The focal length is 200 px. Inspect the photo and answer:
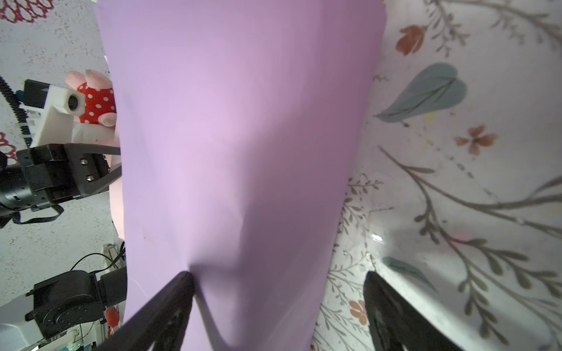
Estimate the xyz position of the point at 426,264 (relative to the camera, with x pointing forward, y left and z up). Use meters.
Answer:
(0.094, -0.071, -0.042)

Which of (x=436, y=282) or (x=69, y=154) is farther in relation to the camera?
(x=69, y=154)

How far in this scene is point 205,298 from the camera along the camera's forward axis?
0.096 meters

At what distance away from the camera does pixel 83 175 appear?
234mm

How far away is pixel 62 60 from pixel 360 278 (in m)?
0.741

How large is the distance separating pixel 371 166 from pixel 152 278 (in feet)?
0.503

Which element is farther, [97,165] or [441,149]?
[97,165]

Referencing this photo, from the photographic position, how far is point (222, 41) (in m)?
0.062

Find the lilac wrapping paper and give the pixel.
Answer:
(236,121)

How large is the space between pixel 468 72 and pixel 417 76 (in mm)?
17

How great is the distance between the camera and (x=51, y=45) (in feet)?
1.496

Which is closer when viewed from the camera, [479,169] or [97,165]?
[479,169]

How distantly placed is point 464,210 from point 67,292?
529 millimetres

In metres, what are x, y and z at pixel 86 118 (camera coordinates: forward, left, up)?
(0.399, 0.391, 0.101)

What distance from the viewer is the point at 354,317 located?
12.1 centimetres

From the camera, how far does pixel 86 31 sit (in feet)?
1.593

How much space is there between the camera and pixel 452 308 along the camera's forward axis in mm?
89

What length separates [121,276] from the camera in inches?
15.60
